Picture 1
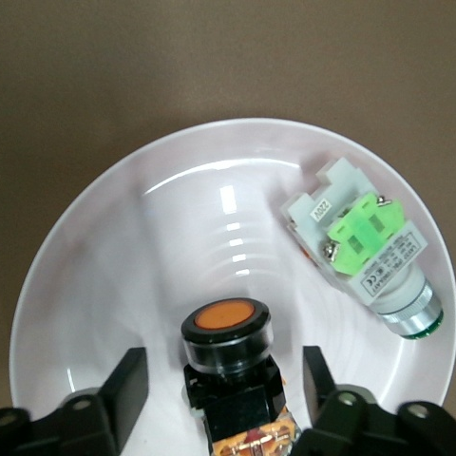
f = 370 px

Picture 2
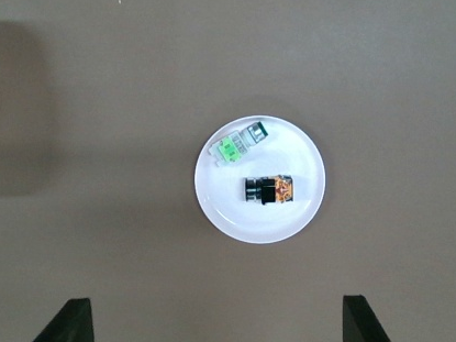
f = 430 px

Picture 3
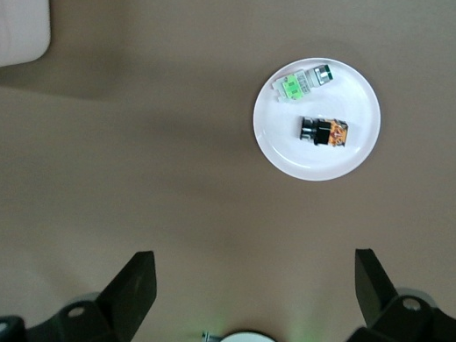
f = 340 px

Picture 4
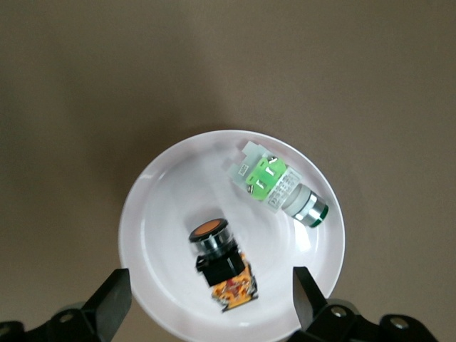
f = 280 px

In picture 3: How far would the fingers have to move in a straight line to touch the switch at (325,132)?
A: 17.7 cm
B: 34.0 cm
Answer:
B
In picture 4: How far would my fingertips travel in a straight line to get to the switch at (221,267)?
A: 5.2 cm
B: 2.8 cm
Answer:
A
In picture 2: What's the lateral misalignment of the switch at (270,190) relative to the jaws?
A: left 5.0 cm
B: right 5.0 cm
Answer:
B
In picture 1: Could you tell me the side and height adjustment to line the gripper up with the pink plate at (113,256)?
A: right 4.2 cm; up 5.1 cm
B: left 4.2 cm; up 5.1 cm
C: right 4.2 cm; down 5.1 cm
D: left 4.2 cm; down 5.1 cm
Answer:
B
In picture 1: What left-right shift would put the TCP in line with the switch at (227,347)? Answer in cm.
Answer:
right 0.3 cm
